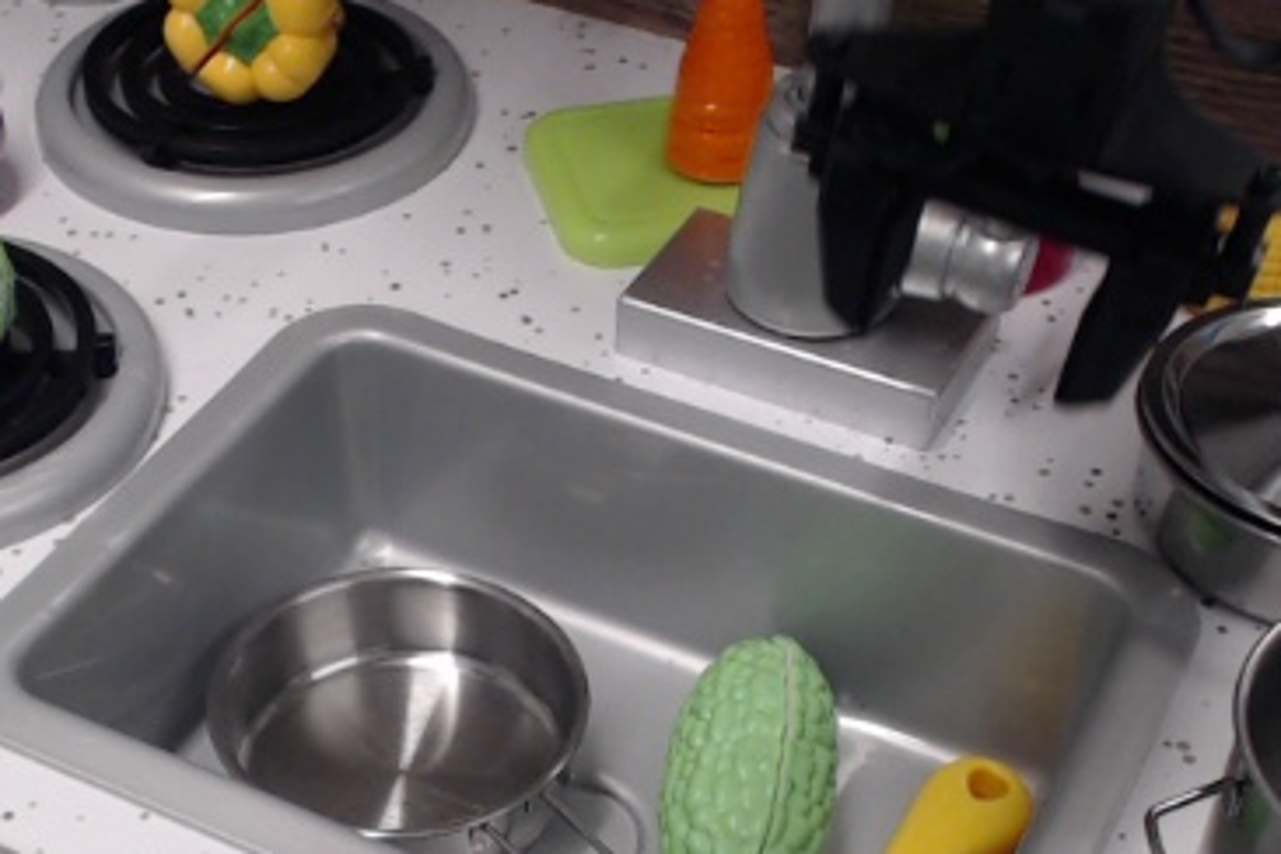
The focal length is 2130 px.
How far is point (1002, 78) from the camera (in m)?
0.422
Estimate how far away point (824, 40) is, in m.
0.450
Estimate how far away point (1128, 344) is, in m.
0.456
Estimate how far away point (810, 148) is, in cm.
46.9
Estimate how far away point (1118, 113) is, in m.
0.432
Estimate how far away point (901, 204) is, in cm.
47.8
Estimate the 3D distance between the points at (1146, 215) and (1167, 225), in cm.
1.0
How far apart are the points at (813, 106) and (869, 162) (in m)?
0.022
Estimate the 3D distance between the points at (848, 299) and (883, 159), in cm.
4.0
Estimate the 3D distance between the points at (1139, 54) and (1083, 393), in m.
0.080
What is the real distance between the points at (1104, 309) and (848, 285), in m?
0.059
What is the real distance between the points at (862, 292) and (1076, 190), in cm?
5.3
